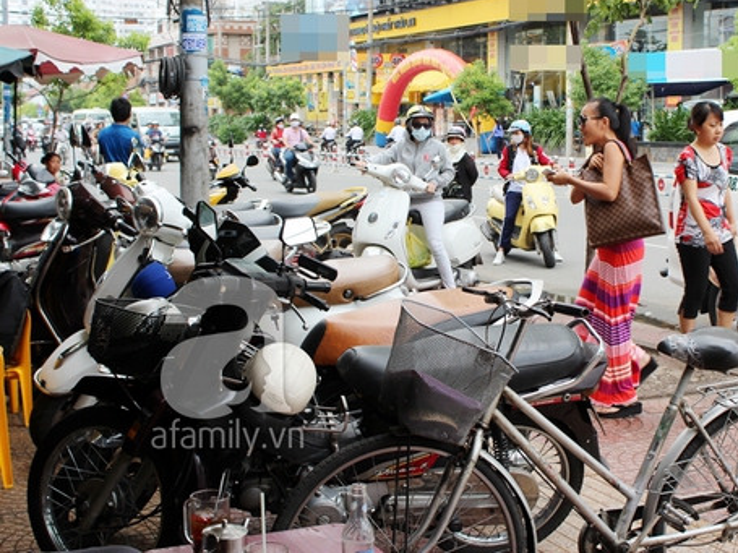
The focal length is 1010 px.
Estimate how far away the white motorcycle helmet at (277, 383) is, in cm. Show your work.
Edges: (282, 342), (282, 414)
Real span ≈ 23.7 cm
Span in pixels = 414 - 342 = 72 px
Distance = focal length · real span / span in pixels = 1010 · 23.7 / 72 = 332.5 cm
